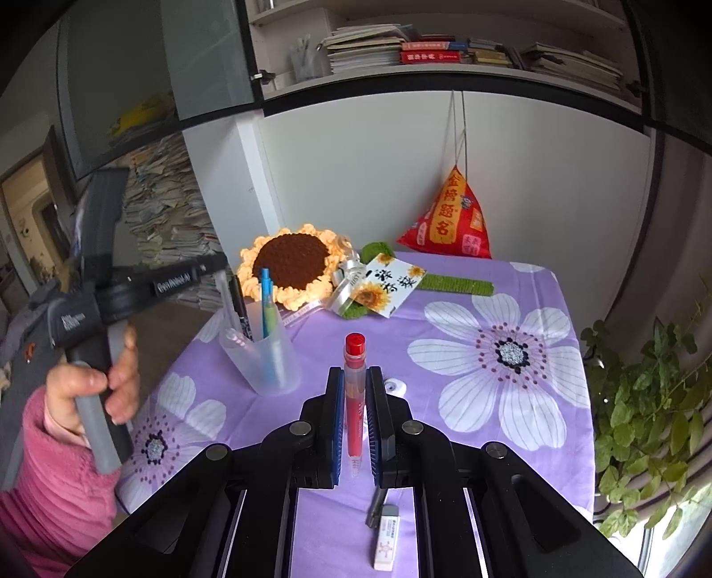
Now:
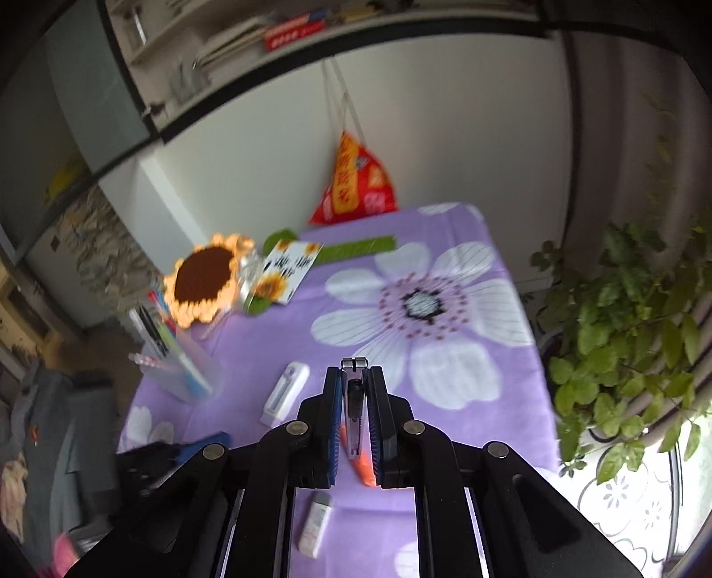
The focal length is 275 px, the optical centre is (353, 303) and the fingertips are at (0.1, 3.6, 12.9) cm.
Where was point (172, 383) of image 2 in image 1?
[248, 365]
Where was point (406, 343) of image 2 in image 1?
[496, 385]
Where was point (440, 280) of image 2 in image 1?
[528, 335]
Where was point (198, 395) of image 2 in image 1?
[268, 384]
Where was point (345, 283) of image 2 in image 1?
[443, 314]
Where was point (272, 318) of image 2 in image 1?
[366, 327]
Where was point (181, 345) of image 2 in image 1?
[279, 331]
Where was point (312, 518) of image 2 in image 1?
[384, 530]
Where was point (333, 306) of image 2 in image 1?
[432, 333]
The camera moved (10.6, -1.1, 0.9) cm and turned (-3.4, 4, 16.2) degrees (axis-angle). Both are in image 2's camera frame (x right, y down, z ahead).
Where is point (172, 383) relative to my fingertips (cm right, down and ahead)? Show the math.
Same point in image 1: (248, 365)
Lens distortion: too large to triangulate
Depth by eye: about 25.9 cm
Right of the camera: about -21.0 cm
Down from the camera: about 9.2 cm
From the fingertips = (right, down, depth) - fingertips = (-21.0, 9.2, 25.9) - (0.1, 3.6, 12.9) = (-21.1, 5.6, 13.0) cm
Between the fingers? no
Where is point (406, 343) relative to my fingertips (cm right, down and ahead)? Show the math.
Same point in image 1: (496, 385)
Lens distortion: too large to triangulate
Depth by eye: about 27.9 cm
Right of the camera = (x - centre x) * depth / focal length = (406 - 353) * 27.9 / 275 = 5.4 cm
Down from the camera = (y - centre y) * depth / focal length = (343 - 303) * 27.9 / 275 = 4.1 cm
From the fingertips = (right, down, depth) - fingertips = (5.4, 4.1, 27.9) - (0.1, 3.6, 12.9) = (5.3, 0.5, 15.0) cm
Between the fingers? no
